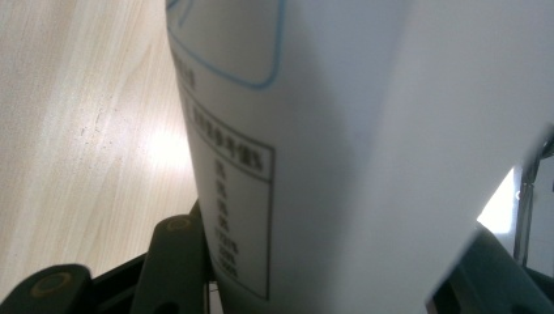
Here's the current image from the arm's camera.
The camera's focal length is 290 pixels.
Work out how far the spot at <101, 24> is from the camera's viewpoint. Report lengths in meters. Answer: 0.165 meters
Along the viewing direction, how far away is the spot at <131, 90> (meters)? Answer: 0.203 meters
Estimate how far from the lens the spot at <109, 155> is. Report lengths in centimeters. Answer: 18.8 centimeters
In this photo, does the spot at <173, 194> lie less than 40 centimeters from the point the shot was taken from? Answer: yes
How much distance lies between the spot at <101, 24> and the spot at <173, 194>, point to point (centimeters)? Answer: 17.8 centimeters
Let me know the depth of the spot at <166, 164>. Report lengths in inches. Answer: 10.8 inches
